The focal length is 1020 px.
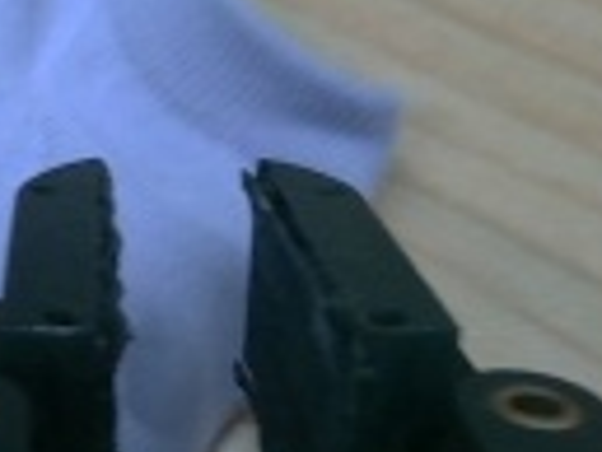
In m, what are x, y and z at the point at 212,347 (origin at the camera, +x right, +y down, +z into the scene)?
(-0.010, 0.013, 0.109)

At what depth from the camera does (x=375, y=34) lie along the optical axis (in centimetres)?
14.8

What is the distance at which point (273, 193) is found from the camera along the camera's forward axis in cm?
9.5

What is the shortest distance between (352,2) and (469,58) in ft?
0.060

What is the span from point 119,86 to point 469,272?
51mm

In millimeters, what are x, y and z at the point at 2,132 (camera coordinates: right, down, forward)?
(-40, -13, 132)

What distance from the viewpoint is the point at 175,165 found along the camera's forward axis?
0.132 m

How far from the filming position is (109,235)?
0.292 ft

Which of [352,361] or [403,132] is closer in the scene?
[352,361]

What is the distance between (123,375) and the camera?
0.355 ft

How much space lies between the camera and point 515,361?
127 millimetres

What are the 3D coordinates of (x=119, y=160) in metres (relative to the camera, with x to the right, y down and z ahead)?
(-0.024, -0.009, 0.131)

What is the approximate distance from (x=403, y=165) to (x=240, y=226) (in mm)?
31

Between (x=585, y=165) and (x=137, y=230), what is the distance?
60 mm

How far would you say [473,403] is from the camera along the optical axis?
0.074m

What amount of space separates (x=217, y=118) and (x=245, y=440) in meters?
0.042

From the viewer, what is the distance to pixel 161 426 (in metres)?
0.117

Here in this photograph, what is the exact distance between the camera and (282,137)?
13.4cm

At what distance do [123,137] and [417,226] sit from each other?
39 mm
